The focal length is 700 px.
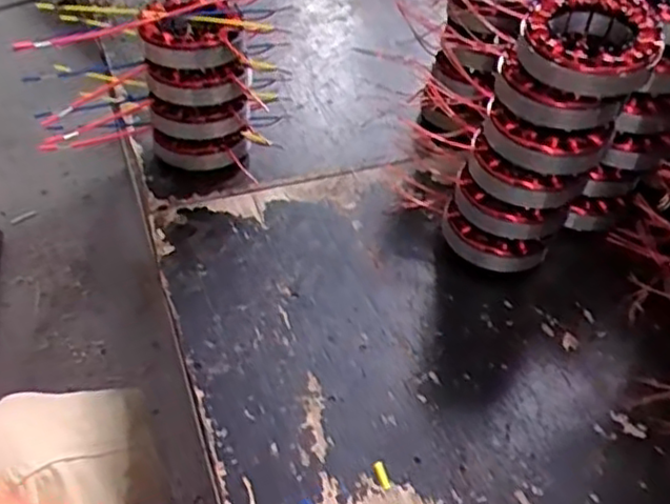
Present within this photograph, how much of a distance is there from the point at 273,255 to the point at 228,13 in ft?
0.668

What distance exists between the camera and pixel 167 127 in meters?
0.623

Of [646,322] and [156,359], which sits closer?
[646,322]

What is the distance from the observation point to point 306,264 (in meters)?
0.558

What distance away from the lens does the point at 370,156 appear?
677 mm

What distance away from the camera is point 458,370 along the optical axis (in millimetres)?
493

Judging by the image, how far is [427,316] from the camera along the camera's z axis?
0.531 metres

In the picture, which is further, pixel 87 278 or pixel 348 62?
pixel 87 278

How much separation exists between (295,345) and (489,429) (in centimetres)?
14.4

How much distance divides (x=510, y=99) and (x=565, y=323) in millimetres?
171

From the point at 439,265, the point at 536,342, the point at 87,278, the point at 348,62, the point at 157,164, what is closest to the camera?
the point at 536,342

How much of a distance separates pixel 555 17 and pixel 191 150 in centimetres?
32.2

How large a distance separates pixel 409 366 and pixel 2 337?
99.6 centimetres

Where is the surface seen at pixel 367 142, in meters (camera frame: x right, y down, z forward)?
(0.032, -0.108, 0.695)

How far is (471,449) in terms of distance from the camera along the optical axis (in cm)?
44.9

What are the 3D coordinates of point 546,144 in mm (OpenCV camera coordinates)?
(144, -73, 483)

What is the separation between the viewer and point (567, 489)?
43.6 centimetres

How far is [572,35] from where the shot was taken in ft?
1.633

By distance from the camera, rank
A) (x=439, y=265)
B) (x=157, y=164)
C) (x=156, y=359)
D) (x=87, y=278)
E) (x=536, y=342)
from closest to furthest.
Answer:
(x=536, y=342)
(x=439, y=265)
(x=157, y=164)
(x=156, y=359)
(x=87, y=278)

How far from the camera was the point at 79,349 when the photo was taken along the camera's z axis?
4.013ft

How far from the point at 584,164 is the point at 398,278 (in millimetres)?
161

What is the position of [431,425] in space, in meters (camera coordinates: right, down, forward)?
(0.063, 0.113, 0.461)

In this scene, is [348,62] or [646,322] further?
[348,62]
